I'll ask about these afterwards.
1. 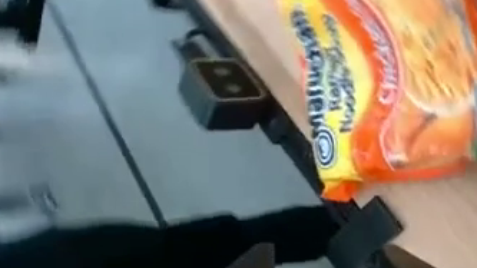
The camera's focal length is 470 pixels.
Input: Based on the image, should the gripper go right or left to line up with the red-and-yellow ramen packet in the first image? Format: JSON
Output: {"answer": "right"}
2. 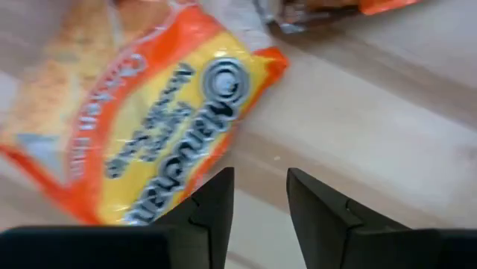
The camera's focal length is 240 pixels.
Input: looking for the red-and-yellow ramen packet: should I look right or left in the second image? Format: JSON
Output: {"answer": "left"}
